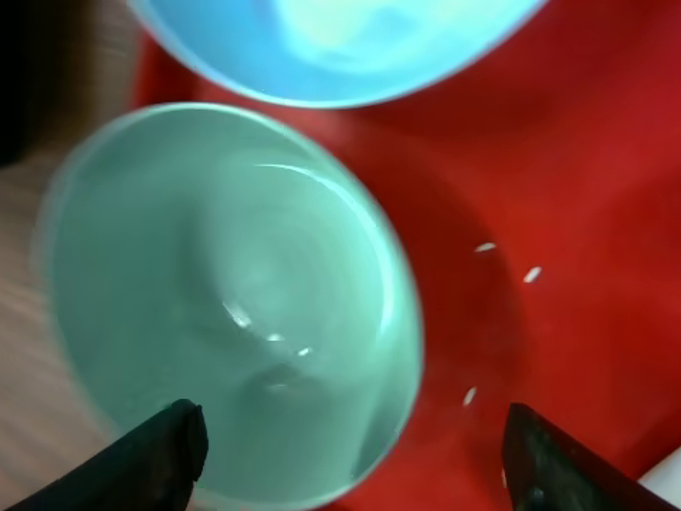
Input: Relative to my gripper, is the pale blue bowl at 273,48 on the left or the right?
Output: left
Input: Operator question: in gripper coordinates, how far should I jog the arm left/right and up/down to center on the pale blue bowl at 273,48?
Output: left: 2.5cm, up: 7.0cm
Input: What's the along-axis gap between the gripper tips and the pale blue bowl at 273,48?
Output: around 8.8cm
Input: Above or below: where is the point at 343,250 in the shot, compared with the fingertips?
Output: above
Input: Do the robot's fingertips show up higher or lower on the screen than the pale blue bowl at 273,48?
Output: lower
